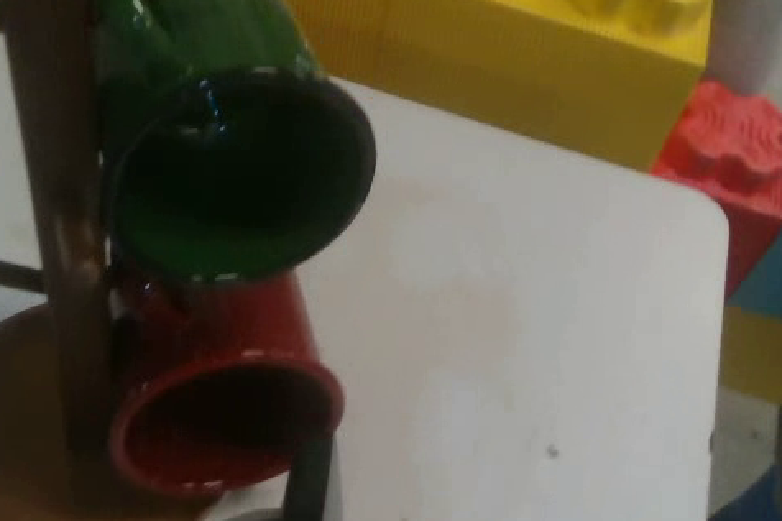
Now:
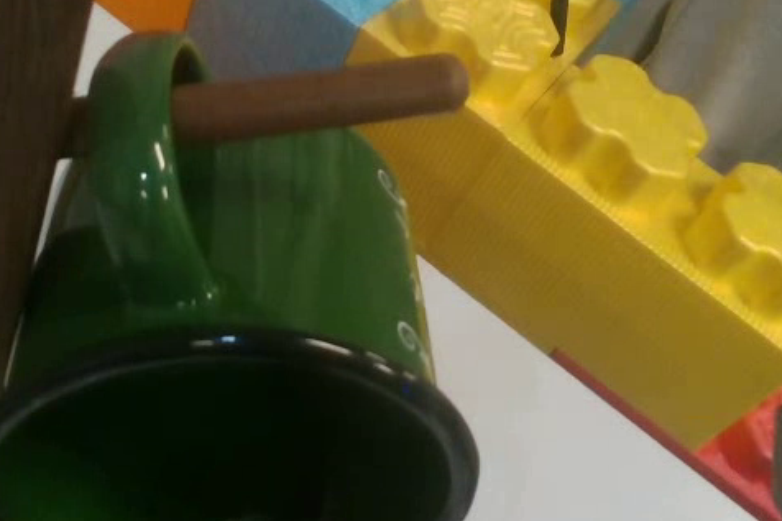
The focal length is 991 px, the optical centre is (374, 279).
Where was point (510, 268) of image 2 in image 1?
[443, 80]
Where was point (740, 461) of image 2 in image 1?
[686, 166]
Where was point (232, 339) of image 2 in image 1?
[209, 83]
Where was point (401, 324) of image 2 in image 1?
[298, 58]
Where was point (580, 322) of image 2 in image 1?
[516, 102]
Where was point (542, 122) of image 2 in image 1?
out of view
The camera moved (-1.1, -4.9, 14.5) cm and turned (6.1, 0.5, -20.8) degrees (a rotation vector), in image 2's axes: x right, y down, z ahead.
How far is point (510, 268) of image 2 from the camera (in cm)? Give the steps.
Same point in image 1: (443, 80)
Lens distortion: small
With the camera's turn undone = (443, 80) rotated by (-6.1, -0.5, 20.8) degrees = (480, 221)
Parallax in y = 221 - 268 = -47 px
Pixels from centre = 221 - 279 = -58 px
Depth = (focal length · move down - pixels from centre · move ahead) / parallax = (991 · (-4.9) - (-58) · 14.5) / (-47) = (-4855.9 - (-841)) / (-47) = -4014.9 / (-47) = 85.4 cm
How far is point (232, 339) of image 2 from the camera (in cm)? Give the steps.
Same point in image 1: (209, 83)
Lens distortion: small
With the camera's turn undone = (209, 83) rotated by (-6.1, -0.5, 20.8) degrees = (264, 142)
Parallax in y = 142 - 339 = -197 px
Pixels from centre = 142 - 279 = -137 px
Depth = (focal length · move down - pixels from centre · move ahead) / parallax = (991 · (-4.9) - (-137) · 14.5) / (-197) = (-4855.9 - (-1986.5)) / (-197) = -2869.4 / (-197) = 14.6 cm
